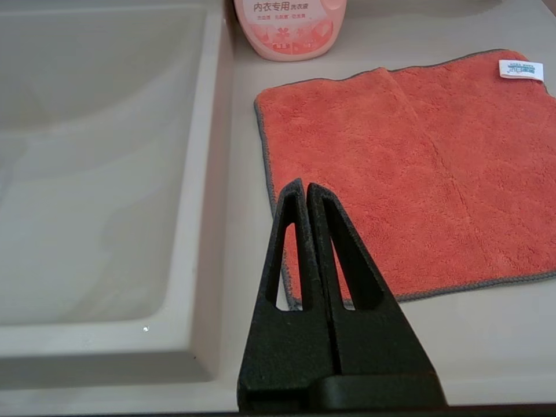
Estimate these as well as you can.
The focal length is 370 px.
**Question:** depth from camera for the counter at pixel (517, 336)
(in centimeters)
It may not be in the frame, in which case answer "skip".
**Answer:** 22.7 centimetres

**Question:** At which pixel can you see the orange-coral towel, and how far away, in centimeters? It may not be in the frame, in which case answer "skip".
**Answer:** (430, 173), 28.9 centimetres

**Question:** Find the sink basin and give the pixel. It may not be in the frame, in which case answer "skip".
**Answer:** (54, 202)

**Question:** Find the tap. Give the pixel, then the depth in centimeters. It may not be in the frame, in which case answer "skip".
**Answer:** skip

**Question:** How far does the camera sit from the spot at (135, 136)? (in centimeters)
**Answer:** 37.0 centimetres

